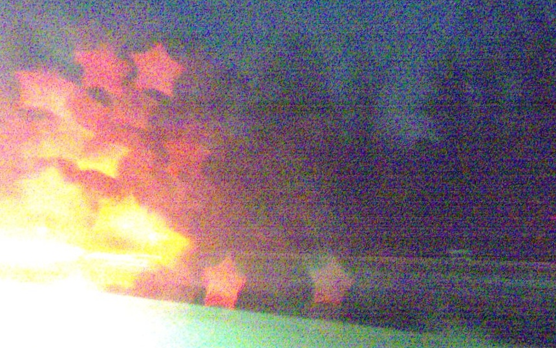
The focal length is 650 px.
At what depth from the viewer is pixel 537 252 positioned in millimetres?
36734

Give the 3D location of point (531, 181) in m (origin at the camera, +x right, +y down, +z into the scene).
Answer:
(15.98, 0.41, 39.02)

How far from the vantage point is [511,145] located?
3960 centimetres

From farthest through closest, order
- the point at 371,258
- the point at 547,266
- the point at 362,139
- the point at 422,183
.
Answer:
1. the point at 362,139
2. the point at 422,183
3. the point at 371,258
4. the point at 547,266

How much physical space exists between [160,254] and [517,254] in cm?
2401

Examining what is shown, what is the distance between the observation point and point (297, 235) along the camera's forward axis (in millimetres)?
51511

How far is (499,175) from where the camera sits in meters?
40.3

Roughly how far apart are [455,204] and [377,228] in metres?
5.93

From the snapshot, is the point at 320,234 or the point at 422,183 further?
the point at 320,234

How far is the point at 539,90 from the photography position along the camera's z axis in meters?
57.2

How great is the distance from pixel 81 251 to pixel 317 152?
178 ft

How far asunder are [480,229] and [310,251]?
521 inches

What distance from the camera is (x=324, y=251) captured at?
47.7 m

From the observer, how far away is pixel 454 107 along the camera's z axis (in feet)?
199

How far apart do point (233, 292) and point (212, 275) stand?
10.9m

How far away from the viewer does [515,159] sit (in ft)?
131

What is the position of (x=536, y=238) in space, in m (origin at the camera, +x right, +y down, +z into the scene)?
(16.04, 3.85, 38.36)

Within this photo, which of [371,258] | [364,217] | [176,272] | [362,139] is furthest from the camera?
[362,139]

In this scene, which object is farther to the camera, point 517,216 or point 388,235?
point 388,235

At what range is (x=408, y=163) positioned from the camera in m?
45.3

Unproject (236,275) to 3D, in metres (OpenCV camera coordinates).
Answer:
(-1.86, 4.64, 30.39)

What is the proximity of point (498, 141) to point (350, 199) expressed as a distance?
12597 mm
